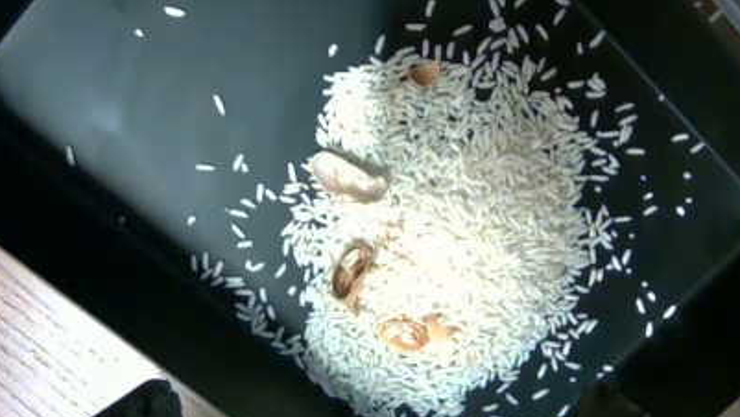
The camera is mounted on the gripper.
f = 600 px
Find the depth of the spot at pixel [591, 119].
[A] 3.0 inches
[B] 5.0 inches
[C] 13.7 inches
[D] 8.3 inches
[D] 8.3 inches
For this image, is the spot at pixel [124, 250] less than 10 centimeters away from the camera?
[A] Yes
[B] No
[B] No
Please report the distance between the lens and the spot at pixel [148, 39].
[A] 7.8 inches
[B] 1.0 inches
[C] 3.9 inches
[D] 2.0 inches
[A] 7.8 inches
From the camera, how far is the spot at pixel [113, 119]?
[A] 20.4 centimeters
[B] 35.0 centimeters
[A] 20.4 centimeters
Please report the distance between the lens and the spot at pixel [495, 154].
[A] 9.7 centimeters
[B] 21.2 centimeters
[B] 21.2 centimeters
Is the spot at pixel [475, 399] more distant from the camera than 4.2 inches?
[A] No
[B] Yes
[B] Yes
